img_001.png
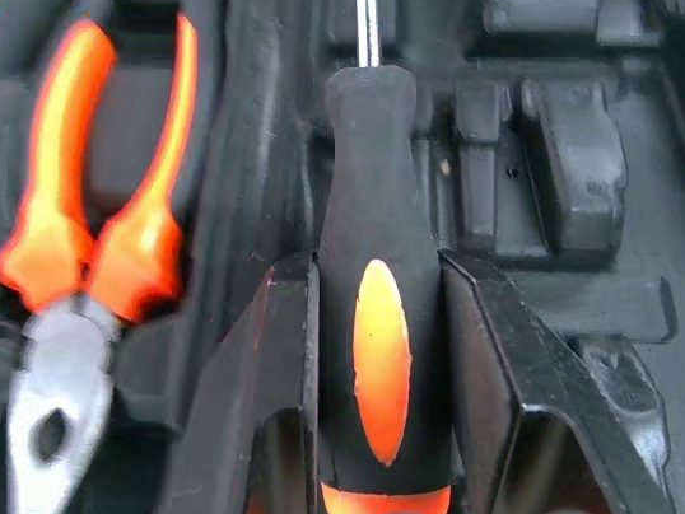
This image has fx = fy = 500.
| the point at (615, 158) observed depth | 5in. |
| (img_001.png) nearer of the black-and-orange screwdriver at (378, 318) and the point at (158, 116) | The black-and-orange screwdriver at (378, 318). |
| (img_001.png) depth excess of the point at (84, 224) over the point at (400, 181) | 2in. |
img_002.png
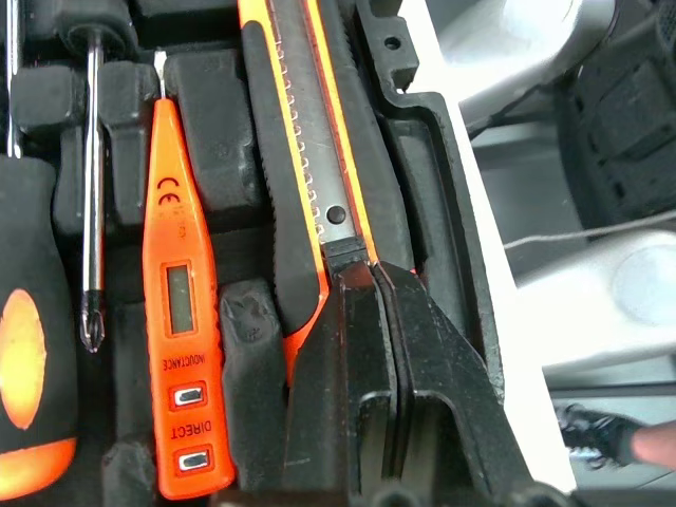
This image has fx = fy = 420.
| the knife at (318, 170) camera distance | 4in. |
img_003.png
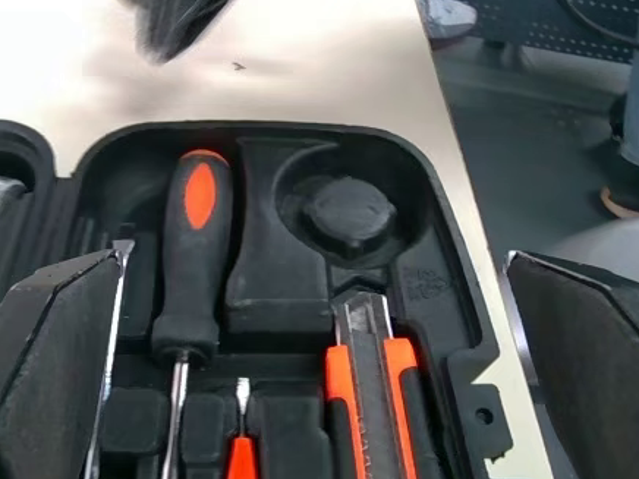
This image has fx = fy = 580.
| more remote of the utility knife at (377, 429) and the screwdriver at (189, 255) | The screwdriver. |
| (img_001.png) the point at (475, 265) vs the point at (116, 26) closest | The point at (475, 265). |
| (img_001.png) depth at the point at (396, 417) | 3in. |
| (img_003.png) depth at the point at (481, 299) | 8in. |
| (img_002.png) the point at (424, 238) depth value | 4in. |
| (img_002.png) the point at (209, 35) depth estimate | 6in. |
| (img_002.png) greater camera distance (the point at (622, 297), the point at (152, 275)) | The point at (622, 297). |
